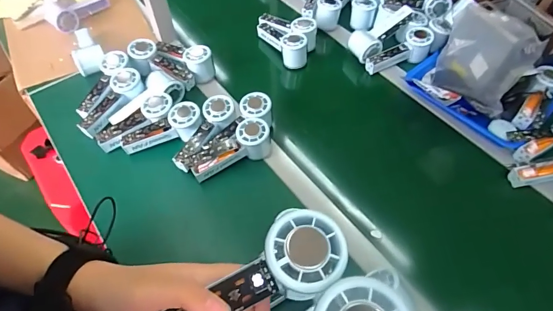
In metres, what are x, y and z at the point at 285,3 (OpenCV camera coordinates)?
(0.024, -0.402, 0.960)

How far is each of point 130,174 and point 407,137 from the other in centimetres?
59.6

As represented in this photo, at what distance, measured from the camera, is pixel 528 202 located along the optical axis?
66.8 cm

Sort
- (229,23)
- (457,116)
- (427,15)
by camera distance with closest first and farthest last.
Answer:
1. (457,116)
2. (427,15)
3. (229,23)

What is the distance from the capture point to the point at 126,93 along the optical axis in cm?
70.0

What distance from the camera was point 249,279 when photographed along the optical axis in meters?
0.254

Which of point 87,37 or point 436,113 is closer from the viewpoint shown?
point 436,113

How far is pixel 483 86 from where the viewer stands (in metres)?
0.673

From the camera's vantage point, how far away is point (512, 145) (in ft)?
2.150

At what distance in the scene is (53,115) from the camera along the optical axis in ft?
2.473

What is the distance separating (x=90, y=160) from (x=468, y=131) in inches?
29.39

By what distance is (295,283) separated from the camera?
0.811 ft

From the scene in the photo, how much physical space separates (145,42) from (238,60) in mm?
1191

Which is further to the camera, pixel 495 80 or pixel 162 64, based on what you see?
pixel 162 64

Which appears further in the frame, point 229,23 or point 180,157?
point 229,23

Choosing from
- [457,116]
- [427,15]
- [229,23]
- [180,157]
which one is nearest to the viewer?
[180,157]

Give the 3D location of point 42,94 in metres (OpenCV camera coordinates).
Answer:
(-0.494, -0.129, 0.768)

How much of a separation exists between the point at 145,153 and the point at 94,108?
125 millimetres

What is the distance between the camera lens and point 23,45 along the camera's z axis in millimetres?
865

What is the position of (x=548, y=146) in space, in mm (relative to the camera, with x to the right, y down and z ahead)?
(482, -17, 644)

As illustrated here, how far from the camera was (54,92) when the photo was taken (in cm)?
77.3

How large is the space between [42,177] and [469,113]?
3.232 feet

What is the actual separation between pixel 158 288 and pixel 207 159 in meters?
0.398
